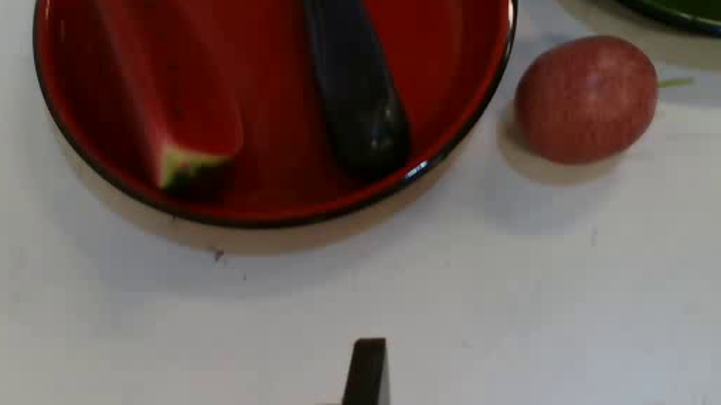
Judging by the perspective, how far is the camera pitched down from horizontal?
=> around 68°
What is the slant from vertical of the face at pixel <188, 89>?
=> around 29°
